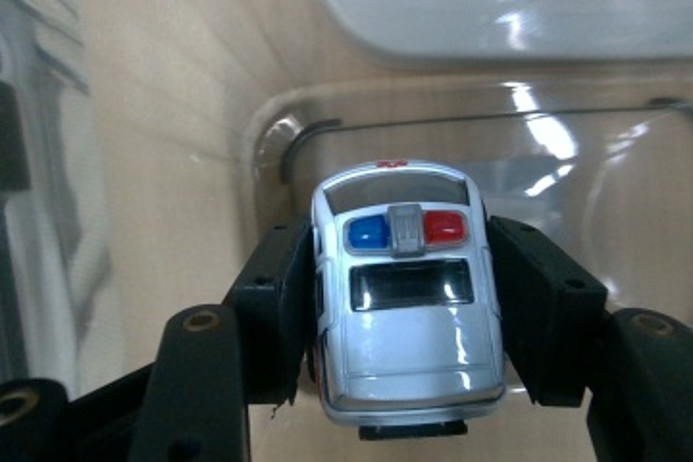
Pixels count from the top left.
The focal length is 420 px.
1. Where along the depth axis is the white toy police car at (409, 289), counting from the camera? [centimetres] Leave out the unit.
8.5
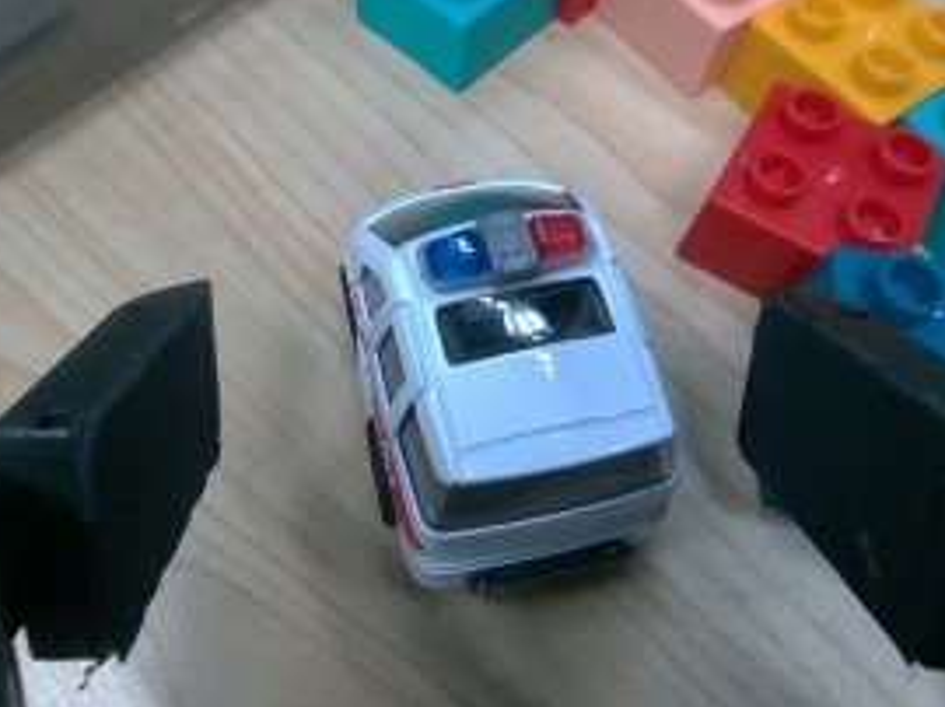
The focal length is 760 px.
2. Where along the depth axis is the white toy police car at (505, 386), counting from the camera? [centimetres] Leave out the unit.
9.0
